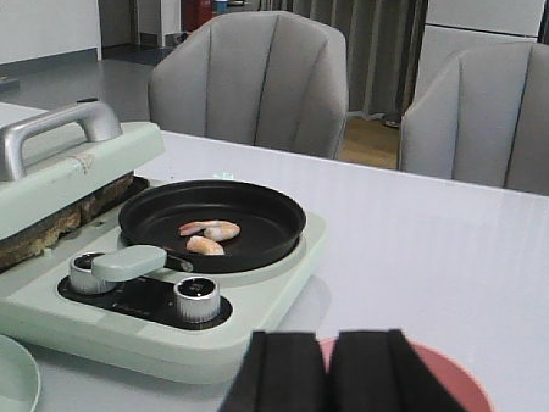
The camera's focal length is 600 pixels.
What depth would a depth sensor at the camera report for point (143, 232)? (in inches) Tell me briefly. The depth of point (143, 232) is 21.6 inches.
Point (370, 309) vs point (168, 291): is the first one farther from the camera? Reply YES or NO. YES.
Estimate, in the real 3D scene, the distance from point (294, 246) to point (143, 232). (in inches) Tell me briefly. Point (294, 246) and point (143, 232) sit about 5.4 inches from each other.
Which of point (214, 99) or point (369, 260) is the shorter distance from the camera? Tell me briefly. The nearer to the camera, of point (214, 99) and point (369, 260), is point (369, 260).
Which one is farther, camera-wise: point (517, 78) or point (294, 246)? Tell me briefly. Looking at point (517, 78) and point (294, 246), the one further back is point (517, 78).
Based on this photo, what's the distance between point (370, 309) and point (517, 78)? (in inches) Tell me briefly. Point (370, 309) and point (517, 78) sit about 35.6 inches from each other.
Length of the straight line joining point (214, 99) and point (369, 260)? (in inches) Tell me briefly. The segment joining point (214, 99) and point (369, 260) has a length of 35.9 inches.
